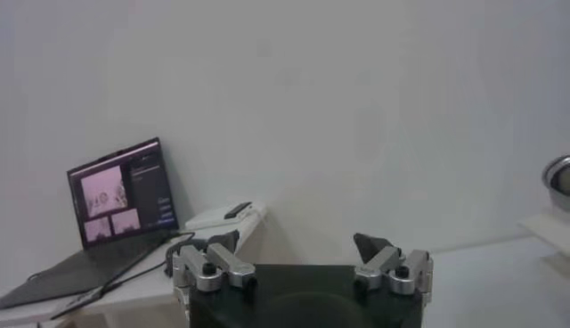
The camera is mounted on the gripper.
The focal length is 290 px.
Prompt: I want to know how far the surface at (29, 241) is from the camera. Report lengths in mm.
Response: 1002 millimeters, roughly.

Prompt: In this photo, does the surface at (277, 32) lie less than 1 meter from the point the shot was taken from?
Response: yes

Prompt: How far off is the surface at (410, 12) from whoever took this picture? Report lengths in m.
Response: Approximately 0.58 meters.

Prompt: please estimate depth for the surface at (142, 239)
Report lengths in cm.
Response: Depth: 76 centimeters.

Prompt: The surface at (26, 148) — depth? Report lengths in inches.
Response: Around 36 inches.

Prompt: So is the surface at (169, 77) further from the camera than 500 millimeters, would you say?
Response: yes

